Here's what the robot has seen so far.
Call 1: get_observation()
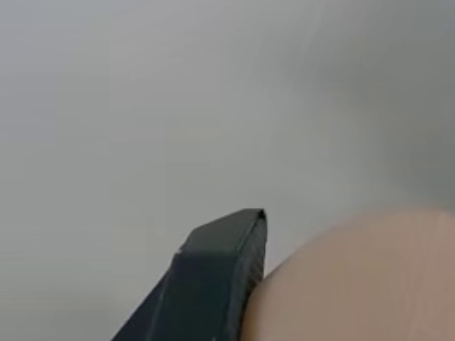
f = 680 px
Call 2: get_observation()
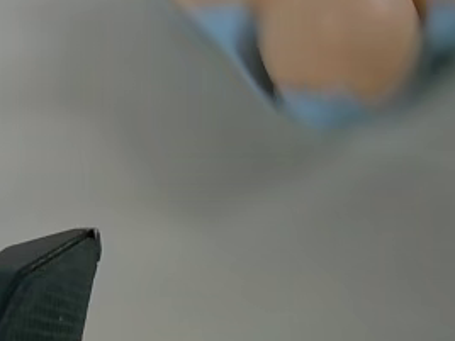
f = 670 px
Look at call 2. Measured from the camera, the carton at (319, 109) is 0.193 m away.
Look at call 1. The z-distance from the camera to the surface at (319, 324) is 0.071 m.
